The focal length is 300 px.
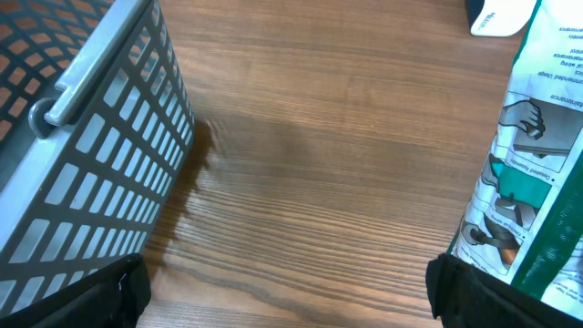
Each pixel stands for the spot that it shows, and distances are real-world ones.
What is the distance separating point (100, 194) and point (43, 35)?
32.9 centimetres

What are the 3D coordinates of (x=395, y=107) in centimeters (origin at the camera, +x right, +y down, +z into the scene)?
(16.7, -9.2, 47.8)

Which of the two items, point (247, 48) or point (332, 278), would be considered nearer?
point (332, 278)

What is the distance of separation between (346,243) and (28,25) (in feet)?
1.616

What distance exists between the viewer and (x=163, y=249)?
40.1cm

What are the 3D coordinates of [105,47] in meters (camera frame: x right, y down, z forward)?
(-0.100, -0.062, 0.156)

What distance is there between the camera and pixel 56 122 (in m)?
0.149

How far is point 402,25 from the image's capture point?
1.735 ft

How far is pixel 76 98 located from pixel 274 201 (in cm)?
30.0

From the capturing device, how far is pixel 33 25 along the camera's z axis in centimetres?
36.7

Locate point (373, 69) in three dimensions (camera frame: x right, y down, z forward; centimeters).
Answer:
(13.8, -16.0, 49.8)

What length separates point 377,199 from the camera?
0.432 m

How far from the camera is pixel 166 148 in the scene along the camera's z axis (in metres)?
0.331

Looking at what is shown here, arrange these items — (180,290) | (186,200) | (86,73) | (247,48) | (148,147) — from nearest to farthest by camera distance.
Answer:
(86,73) → (148,147) → (180,290) → (186,200) → (247,48)

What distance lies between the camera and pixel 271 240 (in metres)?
0.410

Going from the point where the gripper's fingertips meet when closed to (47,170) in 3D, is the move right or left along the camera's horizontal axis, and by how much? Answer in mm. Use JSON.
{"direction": "left", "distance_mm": 124}

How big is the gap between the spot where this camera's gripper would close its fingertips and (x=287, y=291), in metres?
0.325

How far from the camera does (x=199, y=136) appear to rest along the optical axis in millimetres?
451

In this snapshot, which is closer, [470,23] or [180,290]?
[180,290]

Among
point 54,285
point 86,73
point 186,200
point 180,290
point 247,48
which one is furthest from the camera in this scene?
point 247,48

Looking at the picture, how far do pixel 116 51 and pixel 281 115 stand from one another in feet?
1.034

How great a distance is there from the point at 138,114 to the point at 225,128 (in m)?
0.216

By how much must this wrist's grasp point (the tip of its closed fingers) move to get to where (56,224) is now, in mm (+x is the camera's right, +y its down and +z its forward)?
(-149, 4, 90)

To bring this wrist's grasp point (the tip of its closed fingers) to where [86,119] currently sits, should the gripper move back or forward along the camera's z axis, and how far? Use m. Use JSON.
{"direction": "forward", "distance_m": 0.076}

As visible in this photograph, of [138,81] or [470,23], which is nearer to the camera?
[138,81]

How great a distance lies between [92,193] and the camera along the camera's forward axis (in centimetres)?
21.3

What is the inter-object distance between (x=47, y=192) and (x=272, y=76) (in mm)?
381
